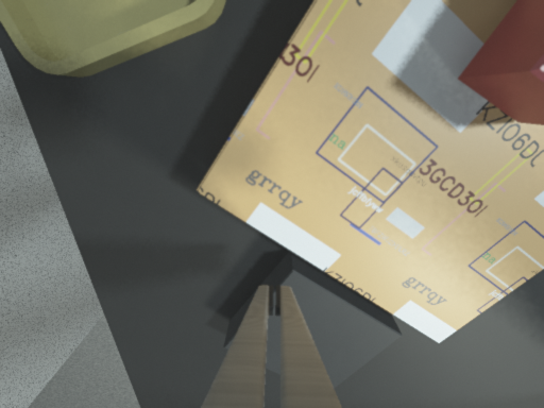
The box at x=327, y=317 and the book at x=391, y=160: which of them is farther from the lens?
box
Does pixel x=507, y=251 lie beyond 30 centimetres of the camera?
No
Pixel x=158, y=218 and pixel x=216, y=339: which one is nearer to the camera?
pixel x=158, y=218
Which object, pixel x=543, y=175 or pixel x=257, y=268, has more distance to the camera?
pixel x=257, y=268
